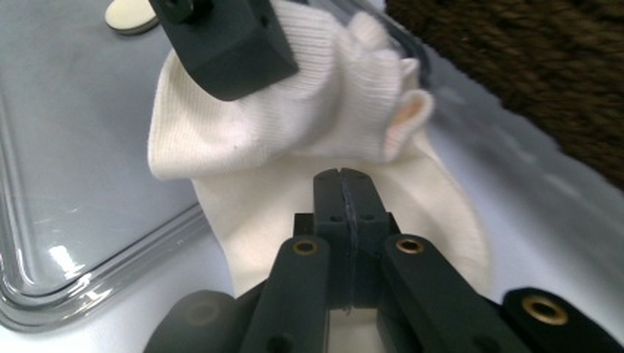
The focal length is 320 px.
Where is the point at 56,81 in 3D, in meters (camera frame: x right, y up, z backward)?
(-0.139, 0.051, -0.173)

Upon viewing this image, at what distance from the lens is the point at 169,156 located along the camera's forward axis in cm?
8.4

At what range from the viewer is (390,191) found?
91 mm

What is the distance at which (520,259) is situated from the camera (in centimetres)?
10.5

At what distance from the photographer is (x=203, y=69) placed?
6.7 centimetres

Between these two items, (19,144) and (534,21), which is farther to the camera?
(19,144)

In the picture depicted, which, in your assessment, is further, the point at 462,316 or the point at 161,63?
the point at 161,63

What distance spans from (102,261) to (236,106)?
89 millimetres

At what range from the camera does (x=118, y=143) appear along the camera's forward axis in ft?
0.485

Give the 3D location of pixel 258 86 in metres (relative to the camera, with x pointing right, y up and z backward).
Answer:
(-0.011, 0.019, -0.067)

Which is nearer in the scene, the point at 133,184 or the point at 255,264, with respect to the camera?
the point at 255,264

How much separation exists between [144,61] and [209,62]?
13.2 cm

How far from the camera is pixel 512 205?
113mm

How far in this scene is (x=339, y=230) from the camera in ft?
0.213

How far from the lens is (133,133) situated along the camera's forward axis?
14.9cm

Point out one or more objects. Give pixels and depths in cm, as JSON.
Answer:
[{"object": "sock", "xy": [295, 125], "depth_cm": 7.9}]

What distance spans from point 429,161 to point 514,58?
2.41 inches

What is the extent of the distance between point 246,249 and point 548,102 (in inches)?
4.51
